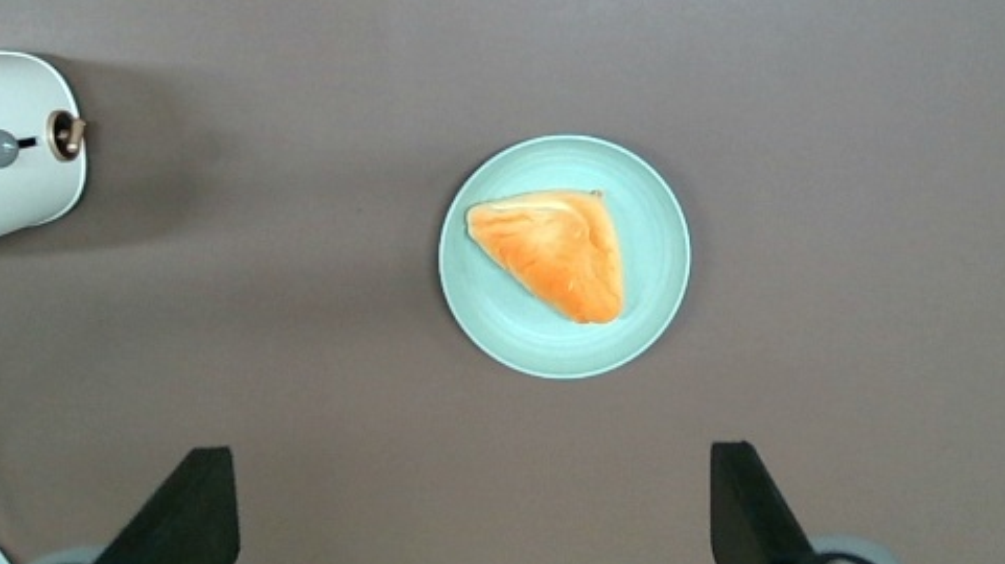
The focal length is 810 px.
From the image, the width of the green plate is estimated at 20cm.
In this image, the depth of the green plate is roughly 66cm.
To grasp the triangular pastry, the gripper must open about 9cm.
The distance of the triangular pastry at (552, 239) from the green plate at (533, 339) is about 10cm.
